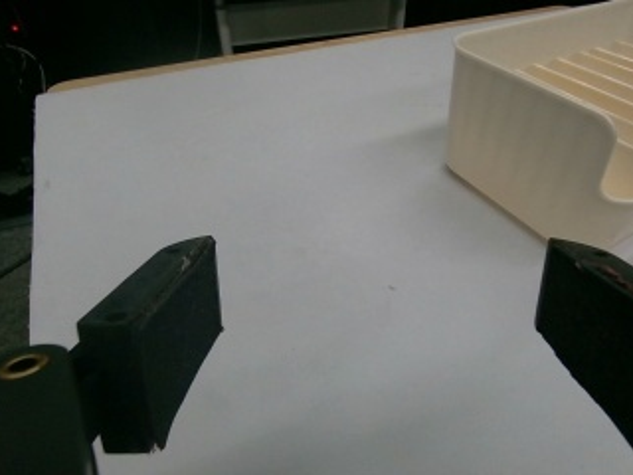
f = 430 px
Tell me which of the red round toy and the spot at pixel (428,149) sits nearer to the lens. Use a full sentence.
I can't tell, because I don't see any red round toy.
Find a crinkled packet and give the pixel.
This photo doesn't show any crinkled packet.
Can you tell how far the tray is from the camera? Use mm. Use a full sentence.
Looking through the camera, the tray is about 221 mm away.
